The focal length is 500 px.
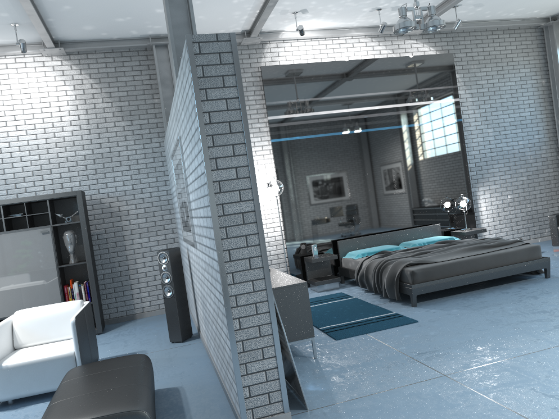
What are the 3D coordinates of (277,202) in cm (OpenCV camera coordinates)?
(-3, -10, 730)

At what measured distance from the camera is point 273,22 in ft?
23.8

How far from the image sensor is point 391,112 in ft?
26.9

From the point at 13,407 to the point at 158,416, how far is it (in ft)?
5.02

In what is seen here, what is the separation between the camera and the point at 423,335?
4.59 metres

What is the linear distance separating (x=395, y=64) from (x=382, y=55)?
28 centimetres

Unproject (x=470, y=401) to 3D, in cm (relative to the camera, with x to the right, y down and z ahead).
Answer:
(120, 120, 312)

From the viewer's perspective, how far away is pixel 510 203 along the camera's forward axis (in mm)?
8929

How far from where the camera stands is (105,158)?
23.6ft

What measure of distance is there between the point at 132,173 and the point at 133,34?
194 cm

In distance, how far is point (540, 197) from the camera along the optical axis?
29.9 feet

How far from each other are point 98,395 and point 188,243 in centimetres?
223

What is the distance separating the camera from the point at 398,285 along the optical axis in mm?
5882

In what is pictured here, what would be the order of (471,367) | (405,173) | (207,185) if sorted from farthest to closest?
(405,173)
(471,367)
(207,185)

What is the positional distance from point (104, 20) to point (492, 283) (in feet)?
19.5

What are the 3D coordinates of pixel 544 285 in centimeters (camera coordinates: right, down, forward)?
(308, 89, 580)

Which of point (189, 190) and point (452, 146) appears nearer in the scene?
point (189, 190)

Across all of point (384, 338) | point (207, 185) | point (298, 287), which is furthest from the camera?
point (384, 338)

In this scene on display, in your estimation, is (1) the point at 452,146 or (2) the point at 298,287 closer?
(2) the point at 298,287

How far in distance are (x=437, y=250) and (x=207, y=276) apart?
11.9ft

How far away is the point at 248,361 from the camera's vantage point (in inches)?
123

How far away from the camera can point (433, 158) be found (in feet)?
27.5

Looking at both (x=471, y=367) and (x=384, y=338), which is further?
(x=384, y=338)
